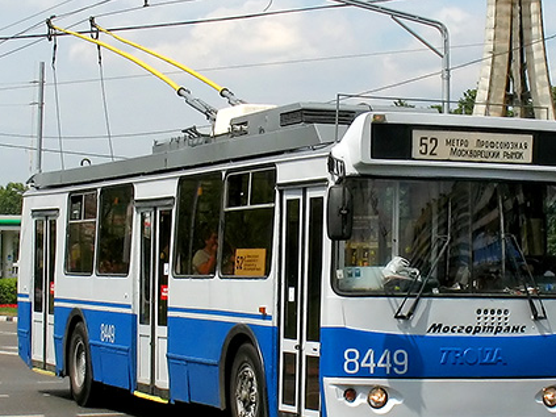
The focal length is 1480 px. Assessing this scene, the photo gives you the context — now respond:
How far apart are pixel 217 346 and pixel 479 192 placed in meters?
3.19

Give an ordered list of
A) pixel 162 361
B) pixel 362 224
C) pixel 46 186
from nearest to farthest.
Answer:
pixel 362 224
pixel 162 361
pixel 46 186

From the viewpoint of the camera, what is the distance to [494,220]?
1214 centimetres

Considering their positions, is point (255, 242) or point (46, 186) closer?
point (255, 242)

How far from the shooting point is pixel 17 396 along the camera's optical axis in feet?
63.1

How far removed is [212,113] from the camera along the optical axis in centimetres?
2255

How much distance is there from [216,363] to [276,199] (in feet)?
5.95

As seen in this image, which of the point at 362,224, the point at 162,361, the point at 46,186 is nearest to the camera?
the point at 362,224

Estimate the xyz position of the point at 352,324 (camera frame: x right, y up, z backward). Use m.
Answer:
(0.59, -0.91, -11.73)

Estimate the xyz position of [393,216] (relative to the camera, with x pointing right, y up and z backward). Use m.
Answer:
(0.93, -0.06, -11.90)

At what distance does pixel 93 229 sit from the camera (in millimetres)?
17663

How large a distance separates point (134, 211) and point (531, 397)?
19.2 ft

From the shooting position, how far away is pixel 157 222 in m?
15.7

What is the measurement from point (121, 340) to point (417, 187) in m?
5.59

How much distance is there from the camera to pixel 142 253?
52.7 ft

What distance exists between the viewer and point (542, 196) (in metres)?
12.3

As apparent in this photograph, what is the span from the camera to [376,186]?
11.8 metres

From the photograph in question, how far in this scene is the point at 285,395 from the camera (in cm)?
1259

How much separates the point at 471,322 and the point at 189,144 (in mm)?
5686

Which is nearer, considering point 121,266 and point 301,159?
point 301,159

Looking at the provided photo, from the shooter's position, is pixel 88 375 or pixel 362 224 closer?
pixel 362 224

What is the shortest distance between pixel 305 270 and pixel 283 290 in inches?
16.9

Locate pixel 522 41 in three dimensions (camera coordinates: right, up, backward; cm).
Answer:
(837, 572, -5010)
